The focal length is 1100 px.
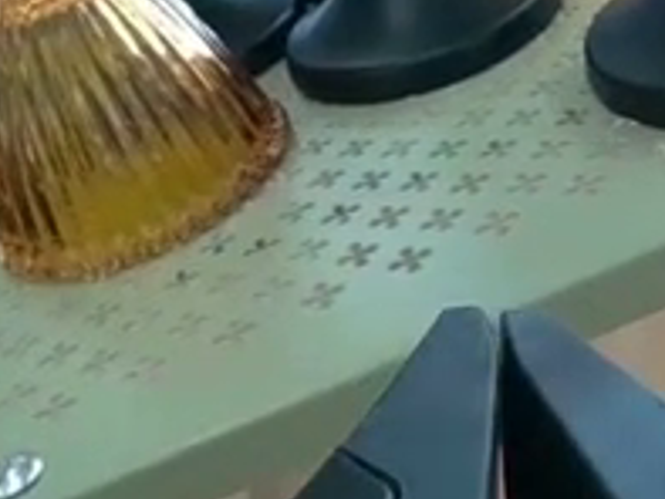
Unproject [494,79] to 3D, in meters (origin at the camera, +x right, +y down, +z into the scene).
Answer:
(0.035, -0.037, 0.232)

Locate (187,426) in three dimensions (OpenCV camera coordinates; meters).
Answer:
(-0.022, 0.027, 0.173)

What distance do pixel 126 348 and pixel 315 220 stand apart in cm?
4.2

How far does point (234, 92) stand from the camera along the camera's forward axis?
0.750 ft

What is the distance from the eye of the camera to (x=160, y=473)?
6.66 inches

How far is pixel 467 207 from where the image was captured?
194 mm

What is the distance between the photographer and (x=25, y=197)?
0.719 ft

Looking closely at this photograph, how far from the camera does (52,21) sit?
0.212 meters

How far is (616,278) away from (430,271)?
32mm

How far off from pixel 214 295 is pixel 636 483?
13.9 centimetres

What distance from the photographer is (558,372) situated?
0.089 m

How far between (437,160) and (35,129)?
7.7cm

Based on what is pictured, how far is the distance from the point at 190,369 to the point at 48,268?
52 millimetres

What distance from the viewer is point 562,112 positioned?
21.0 cm

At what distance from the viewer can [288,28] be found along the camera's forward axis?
276mm

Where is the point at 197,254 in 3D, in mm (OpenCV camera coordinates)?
(-26, 1, 216)

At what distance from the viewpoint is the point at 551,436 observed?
8.3cm
